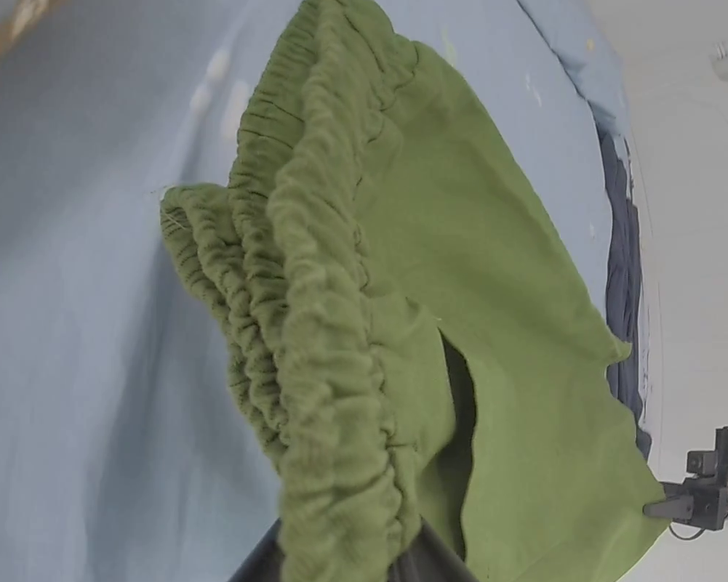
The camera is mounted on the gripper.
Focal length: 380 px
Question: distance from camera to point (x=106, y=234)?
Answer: roughly 0.103 metres

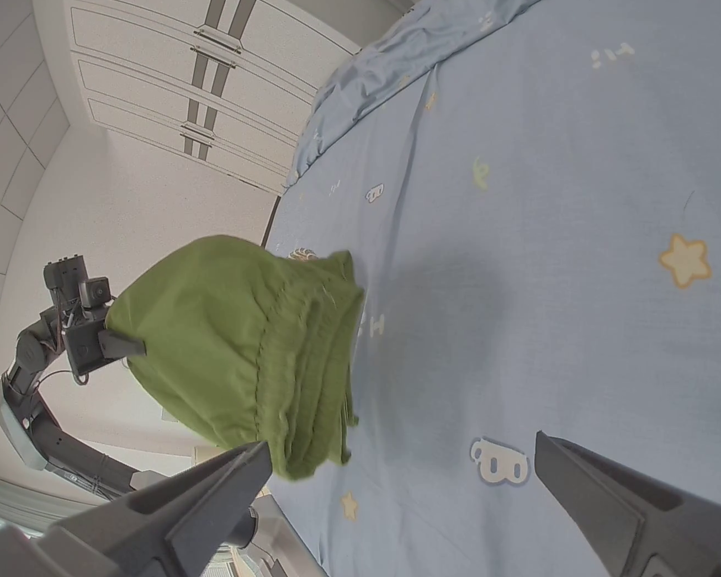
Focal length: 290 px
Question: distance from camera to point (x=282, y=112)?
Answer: roughly 1.441 metres

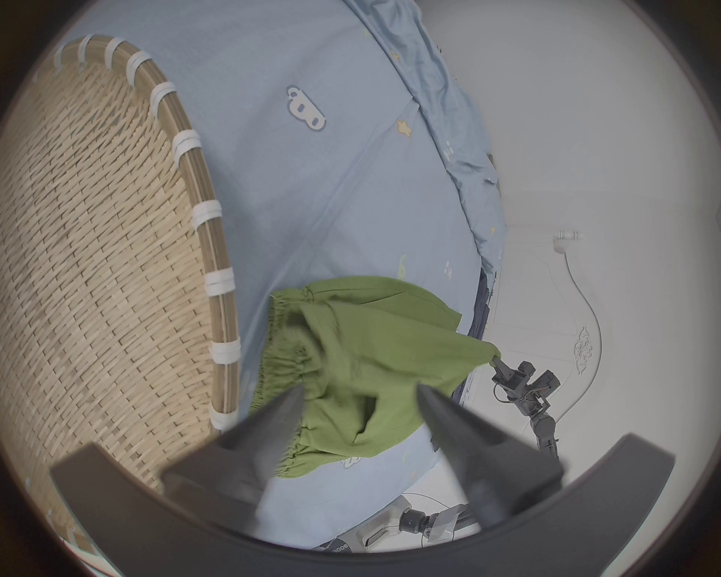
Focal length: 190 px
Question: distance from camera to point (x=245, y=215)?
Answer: roughly 0.123 metres

